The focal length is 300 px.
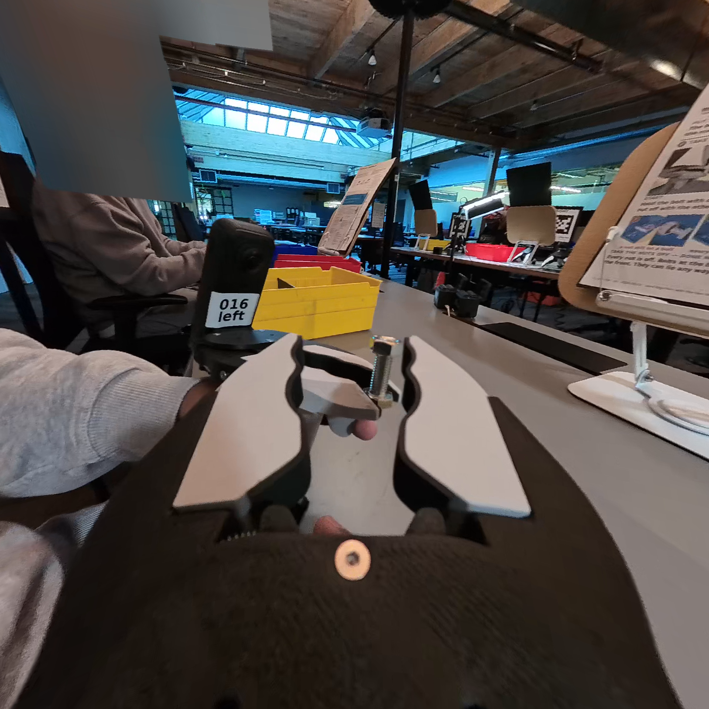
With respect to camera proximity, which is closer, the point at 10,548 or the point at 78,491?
the point at 10,548

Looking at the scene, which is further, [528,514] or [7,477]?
[7,477]

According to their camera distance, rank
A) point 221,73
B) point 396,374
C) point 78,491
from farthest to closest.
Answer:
1. point 221,73
2. point 78,491
3. point 396,374

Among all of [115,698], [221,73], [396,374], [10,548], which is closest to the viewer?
[115,698]

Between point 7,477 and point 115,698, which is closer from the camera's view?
point 115,698

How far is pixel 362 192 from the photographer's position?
52.33 inches

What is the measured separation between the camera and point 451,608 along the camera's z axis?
0.045 metres

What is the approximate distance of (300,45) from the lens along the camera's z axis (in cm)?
448.8

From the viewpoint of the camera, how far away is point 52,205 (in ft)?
2.416

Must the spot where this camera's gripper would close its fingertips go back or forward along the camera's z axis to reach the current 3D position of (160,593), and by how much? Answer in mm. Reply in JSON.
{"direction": "back", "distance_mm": 100}

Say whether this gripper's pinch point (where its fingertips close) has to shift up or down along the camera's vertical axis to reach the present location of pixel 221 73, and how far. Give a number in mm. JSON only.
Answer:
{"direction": "up", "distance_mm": 4416}

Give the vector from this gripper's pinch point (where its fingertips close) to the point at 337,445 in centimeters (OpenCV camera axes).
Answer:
(-1.7, 9.8, 15.4)

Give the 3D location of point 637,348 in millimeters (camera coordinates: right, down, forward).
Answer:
(368, -8, 387)

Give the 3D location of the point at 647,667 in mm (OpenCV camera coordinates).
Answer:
(43, 45, 43)

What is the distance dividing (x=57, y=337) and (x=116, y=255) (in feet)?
1.121

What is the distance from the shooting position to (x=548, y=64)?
4525 mm

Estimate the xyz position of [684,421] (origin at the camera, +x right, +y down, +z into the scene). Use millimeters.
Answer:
(387, 79, 349)

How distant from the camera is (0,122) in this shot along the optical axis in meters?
3.584

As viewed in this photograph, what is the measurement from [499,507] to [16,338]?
384mm

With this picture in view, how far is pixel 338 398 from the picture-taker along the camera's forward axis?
6.14 inches

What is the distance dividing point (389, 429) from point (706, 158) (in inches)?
17.50

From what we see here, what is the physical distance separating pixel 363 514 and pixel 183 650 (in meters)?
0.208

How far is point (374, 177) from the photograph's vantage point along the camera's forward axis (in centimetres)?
130.3

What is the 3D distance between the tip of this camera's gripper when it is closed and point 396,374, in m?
0.315

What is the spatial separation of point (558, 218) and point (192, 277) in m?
2.922

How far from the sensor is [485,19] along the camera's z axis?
3308mm

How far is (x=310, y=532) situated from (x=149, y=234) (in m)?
1.076
